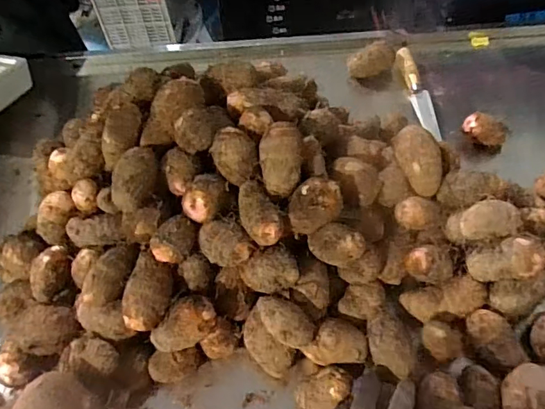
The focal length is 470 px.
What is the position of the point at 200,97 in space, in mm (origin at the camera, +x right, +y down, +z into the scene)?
(-81, -121, 530)

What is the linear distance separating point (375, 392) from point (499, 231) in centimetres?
21.3

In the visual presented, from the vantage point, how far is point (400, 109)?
28.44 inches

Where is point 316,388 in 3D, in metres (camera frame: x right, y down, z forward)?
(0.043, 0.179, 0.457)

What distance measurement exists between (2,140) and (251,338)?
21.78 inches

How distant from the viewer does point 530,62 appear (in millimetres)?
766

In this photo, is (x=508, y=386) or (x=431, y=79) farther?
(x=431, y=79)

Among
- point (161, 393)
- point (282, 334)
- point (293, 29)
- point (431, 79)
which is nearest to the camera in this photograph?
point (282, 334)

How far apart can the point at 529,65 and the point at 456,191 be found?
0.380 meters

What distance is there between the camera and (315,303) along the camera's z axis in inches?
18.82

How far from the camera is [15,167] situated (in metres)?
0.704

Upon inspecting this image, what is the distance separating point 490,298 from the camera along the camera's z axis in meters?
0.499

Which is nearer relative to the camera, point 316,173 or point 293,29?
point 316,173

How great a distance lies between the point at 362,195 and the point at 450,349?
0.181 metres

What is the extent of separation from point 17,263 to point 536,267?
554 mm

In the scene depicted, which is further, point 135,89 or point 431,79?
point 431,79

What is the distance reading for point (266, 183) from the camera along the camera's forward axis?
1.577 feet

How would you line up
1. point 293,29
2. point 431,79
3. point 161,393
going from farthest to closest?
point 293,29 > point 431,79 > point 161,393

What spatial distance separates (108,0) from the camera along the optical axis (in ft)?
6.259

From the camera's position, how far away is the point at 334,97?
75.7 cm

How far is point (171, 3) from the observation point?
6.884ft

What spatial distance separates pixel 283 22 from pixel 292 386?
1232 millimetres

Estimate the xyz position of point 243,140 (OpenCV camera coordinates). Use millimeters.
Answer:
(-30, -67, 485)
